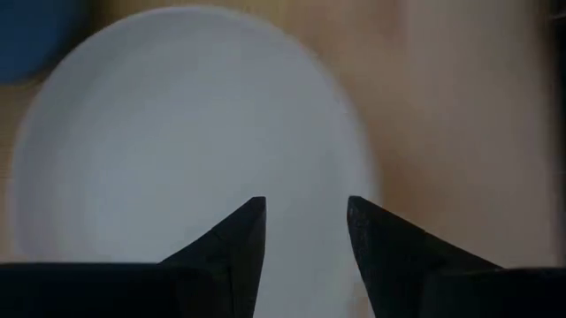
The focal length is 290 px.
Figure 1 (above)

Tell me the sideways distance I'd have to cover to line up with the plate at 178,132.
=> Left 70 mm
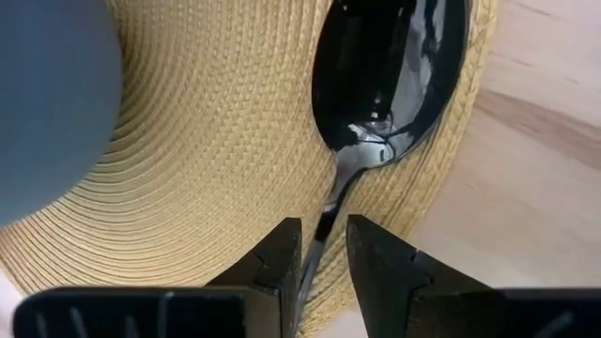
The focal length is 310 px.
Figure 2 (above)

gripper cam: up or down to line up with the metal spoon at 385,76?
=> Up
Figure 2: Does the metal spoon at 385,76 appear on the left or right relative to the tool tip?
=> Right
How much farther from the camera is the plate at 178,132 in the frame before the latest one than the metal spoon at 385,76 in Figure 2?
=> 60 mm
